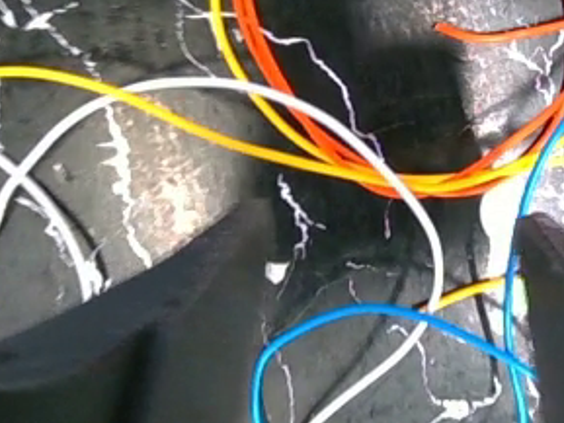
Question: Work out how far the surface at (402, 305) is from the camera's viewpoint. (Unit: centimeters) Roughly is fine.
Answer: About 18 cm.

Question: How far into the scene is the surface at (533, 145), counting from the camera? (Unit: centimeters) Roughly is fine.
Answer: About 17 cm.

Question: From this vantage point, how far off is the surface at (153, 182)? (Unit: centimeters) Roughly is fine.
Answer: About 18 cm.

Question: What's the z-distance of the surface at (182, 43) from the camera? (Unit: centimeters) Roughly is fine.
Answer: About 17 cm.

Question: i need the depth for the surface at (272, 8)
(Unit: centimeters) Roughly is fine.
Answer: About 17 cm.

Question: Range to the surface at (289, 135)? (Unit: centimeters) Roughly is fine.
Answer: About 17 cm.

Question: camera to the surface at (412, 154) distance pls
(Unit: centimeters) Roughly is fine.
Answer: About 17 cm.

Question: If you measured straight from the surface at (412, 154) to the surface at (533, 145) with a ruler, what would you get? (Unit: centimeters) Roughly is fine.
Answer: About 3 cm.

